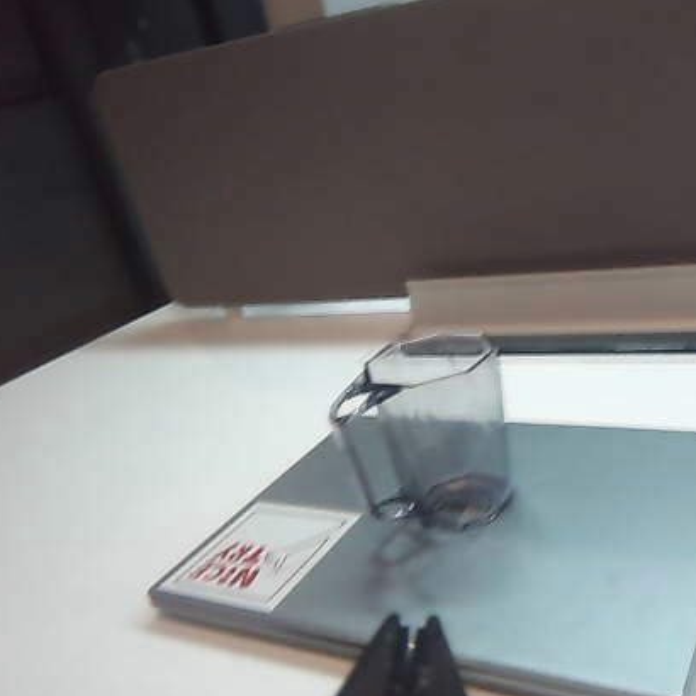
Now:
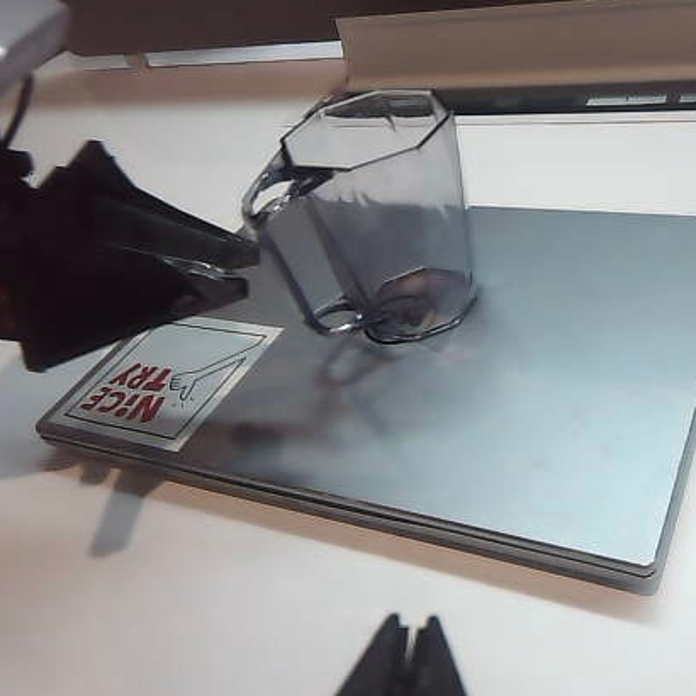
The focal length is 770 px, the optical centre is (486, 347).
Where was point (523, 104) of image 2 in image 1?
[561, 348]
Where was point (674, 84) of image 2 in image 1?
[685, 334]
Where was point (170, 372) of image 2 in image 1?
[265, 549]
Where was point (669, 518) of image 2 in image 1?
[691, 666]
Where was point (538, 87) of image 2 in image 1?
[573, 335]
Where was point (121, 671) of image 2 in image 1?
out of view
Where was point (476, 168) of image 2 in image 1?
[514, 394]
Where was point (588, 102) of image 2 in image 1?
[614, 348]
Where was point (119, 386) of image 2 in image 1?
[221, 560]
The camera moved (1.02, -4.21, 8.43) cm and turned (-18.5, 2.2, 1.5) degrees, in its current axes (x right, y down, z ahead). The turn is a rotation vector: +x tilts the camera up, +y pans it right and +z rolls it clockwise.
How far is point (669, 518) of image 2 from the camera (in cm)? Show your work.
In image 1: (691, 666)
Lens distortion: small
With the camera's turn undone = (691, 666) rotated by (18.5, -2.2, -1.5) degrees = (650, 395)
Parallax in y = 395 - 518 = -123 px
Pixels from centre = 395 - 347 = 48 px
Depth = (focal length * move down - pixels from centre * move ahead) / parallax = (770 * (-4.21) - 48 * 8.43) / (-123) = (-3241.7 - 404.64) / (-123) = -3646.34 / (-123) = 29.6 cm
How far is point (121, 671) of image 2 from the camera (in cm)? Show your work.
In image 1: out of view, so can't triangulate
Depth ≈ 30.4 cm
